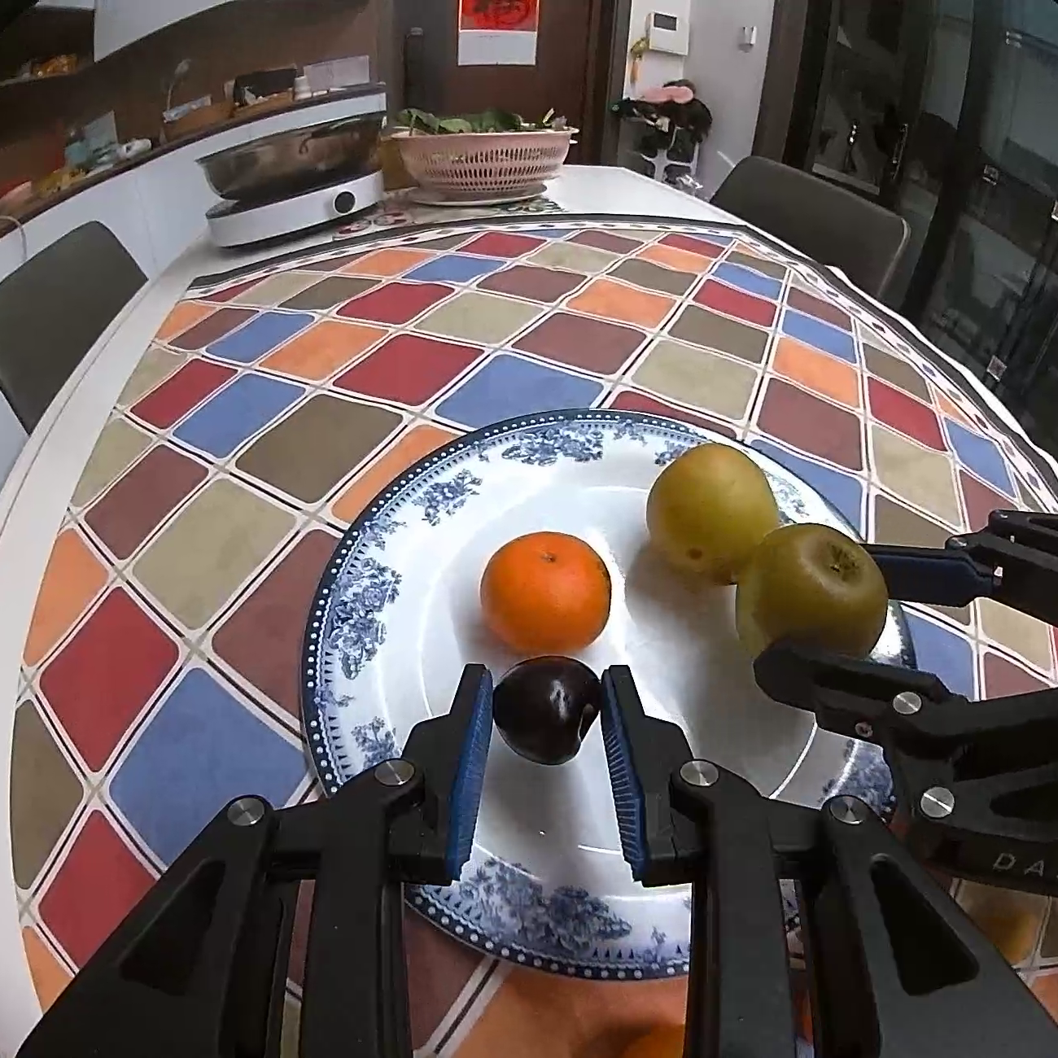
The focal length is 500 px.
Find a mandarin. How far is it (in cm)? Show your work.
Position in the image: (544, 589)
Opposite edges: (480, 596), (611, 590)
Apparent size = sqrt((611 - 480)^2 + (596 - 590)^2) = 131 px
Actual size: about 3.9 cm
Distance from the camera = focal length * actual size / apparent size = 500 * 3.9 / 131 = 14.9 cm
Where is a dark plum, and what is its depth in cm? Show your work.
Position in the image: (549, 699)
Opposite edges: (518, 753), (569, 658)
Apparent size = sqrt((569 - 518)^2 + (753 - 658)^2) = 108 px
Actual size: about 2.6 cm
Distance from the camera = focal length * actual size / apparent size = 500 * 2.6 / 108 = 12.0 cm
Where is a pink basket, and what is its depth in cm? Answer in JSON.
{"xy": [463, 163], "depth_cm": 44.1}
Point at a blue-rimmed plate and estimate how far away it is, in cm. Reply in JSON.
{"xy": [544, 894], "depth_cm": 10.9}
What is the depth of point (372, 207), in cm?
54.5
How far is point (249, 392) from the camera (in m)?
0.254
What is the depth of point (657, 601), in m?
0.174
